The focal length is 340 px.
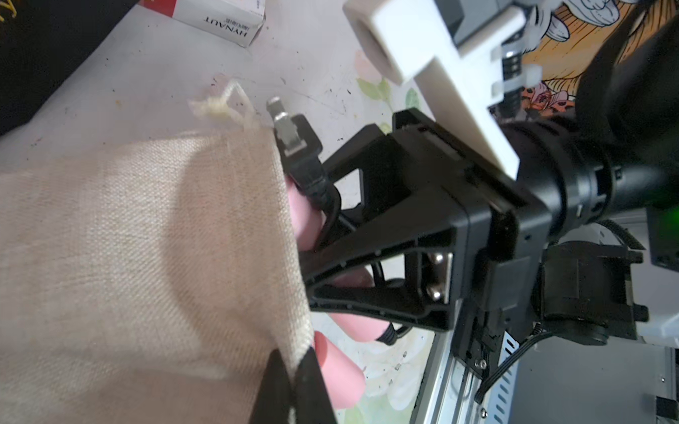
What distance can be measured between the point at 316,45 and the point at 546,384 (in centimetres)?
52.2

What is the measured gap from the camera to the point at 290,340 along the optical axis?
89 mm

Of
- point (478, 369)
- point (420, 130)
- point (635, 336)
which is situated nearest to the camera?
point (420, 130)

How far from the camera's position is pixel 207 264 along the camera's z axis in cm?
10.8

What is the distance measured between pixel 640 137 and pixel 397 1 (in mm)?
124

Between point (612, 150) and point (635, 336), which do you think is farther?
point (635, 336)

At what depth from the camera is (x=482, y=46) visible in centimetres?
12.2

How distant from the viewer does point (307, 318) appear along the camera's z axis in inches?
3.65

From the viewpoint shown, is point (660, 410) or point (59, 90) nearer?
point (59, 90)

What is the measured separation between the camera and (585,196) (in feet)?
0.573

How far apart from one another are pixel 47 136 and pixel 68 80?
4.5 cm

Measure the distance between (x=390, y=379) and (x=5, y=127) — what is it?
39.0cm

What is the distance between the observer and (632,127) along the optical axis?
15.9cm

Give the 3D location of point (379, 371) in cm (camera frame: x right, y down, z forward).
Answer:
(3.6, 14.8, 36.4)

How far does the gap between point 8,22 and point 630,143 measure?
37.9 cm

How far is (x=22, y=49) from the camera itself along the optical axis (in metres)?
0.206

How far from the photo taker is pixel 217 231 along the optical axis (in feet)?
0.359

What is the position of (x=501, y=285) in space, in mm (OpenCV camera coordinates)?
(64, 27, 151)

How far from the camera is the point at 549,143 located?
0.567ft

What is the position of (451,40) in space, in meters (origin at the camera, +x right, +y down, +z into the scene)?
(0.038, -0.056, 0.119)

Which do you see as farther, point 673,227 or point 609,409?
point 609,409

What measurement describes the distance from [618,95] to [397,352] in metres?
0.294

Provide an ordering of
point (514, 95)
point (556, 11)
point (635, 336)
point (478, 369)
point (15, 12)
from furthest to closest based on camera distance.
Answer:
point (556, 11), point (478, 369), point (635, 336), point (15, 12), point (514, 95)
